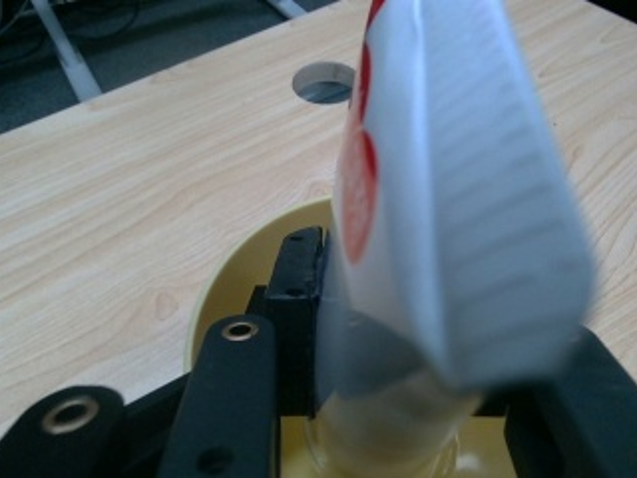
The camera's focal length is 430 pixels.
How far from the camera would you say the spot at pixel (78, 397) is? 62 mm.
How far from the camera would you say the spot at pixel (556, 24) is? 346 mm.
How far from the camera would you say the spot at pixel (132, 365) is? 198 mm.
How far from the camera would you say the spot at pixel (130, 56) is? 1436 mm.
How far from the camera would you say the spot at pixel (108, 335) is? 207 mm.
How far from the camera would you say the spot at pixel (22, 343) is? 206 mm.
